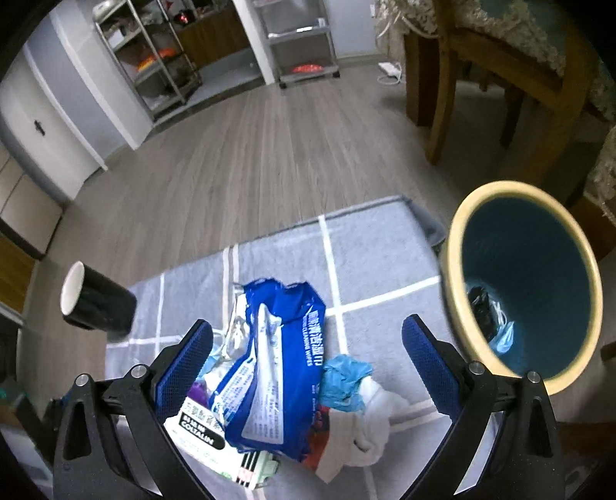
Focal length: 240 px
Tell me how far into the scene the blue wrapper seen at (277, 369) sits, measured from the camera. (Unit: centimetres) Roughly 15.9 centimetres.
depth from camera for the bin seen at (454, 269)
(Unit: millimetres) It's 191 millimetres away.
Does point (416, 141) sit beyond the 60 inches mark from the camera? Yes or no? no
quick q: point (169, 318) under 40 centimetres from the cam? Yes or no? yes
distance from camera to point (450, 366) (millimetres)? Approximately 66 millimetres.
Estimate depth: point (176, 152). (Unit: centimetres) I'd say 101.4 centimetres.
